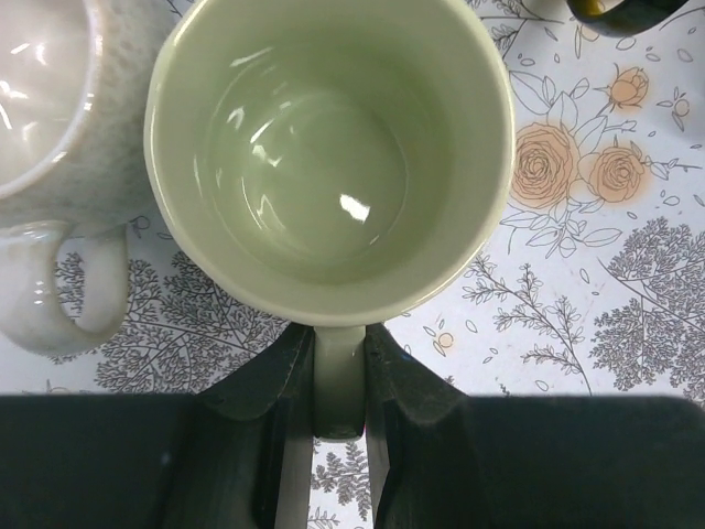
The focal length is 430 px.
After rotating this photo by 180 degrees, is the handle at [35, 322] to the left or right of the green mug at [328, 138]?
right
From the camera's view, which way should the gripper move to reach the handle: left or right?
left
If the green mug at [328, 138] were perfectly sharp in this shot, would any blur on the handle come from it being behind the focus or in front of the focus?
in front of the focus
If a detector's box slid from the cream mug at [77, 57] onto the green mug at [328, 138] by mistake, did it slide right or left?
right
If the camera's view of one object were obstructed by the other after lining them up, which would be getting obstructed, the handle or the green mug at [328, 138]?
the green mug
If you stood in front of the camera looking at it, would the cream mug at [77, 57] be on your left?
no
